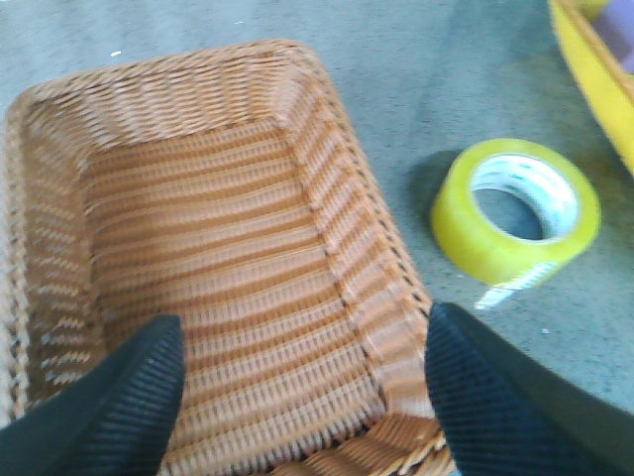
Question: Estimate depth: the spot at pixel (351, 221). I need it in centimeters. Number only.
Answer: 35.4

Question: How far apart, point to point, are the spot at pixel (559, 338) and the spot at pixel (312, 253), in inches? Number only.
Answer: 7.7

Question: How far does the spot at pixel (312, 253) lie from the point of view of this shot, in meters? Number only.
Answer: 0.375

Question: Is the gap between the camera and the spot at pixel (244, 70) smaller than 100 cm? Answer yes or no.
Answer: Yes.

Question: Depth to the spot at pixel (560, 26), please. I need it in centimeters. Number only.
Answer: 48.5

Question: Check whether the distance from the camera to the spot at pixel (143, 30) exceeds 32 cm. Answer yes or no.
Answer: Yes.

